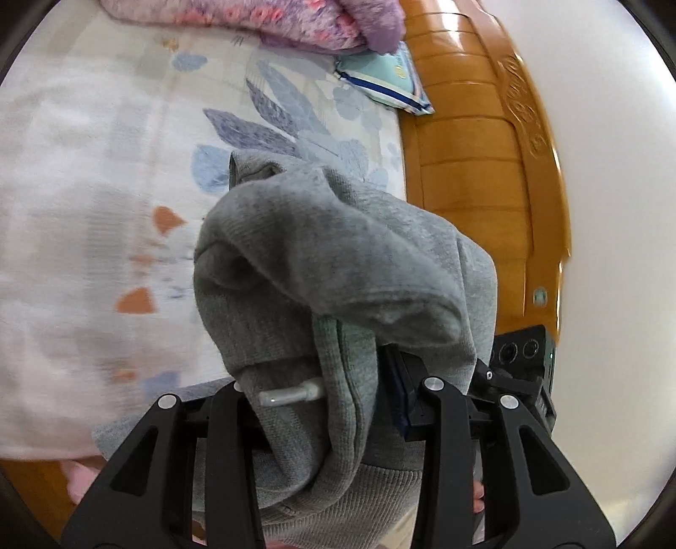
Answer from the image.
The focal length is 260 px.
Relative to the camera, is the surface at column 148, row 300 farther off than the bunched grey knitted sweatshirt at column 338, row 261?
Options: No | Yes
Yes
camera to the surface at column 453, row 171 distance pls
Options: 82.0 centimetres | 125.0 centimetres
82.0 centimetres
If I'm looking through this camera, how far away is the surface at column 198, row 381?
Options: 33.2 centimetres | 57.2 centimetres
33.2 centimetres
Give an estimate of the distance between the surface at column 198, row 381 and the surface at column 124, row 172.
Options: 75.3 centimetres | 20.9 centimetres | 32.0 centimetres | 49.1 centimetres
32.0 centimetres
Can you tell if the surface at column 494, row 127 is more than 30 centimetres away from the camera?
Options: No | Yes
Yes
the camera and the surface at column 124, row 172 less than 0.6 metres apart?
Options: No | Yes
Yes
